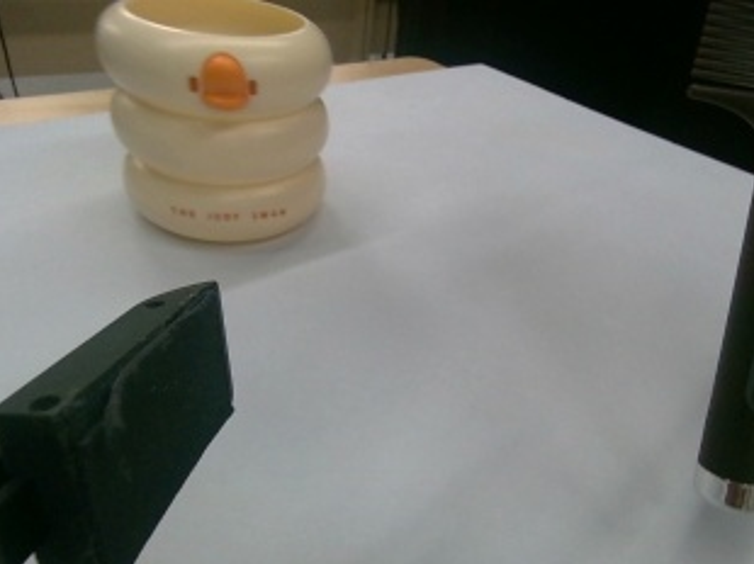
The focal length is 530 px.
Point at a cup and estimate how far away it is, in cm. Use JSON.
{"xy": [215, 64], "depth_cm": 21.1}
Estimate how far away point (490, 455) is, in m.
0.198
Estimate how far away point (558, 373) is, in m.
0.238
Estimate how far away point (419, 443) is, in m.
0.197
